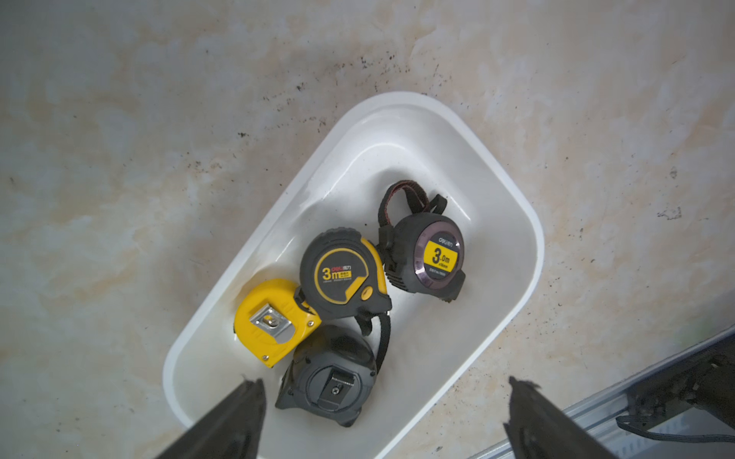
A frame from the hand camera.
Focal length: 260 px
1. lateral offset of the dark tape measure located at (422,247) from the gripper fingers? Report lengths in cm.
3.2 centimeters to the right
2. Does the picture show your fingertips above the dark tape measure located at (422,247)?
no
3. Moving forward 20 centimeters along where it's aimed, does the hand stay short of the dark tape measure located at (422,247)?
no
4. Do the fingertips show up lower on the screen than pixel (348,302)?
yes
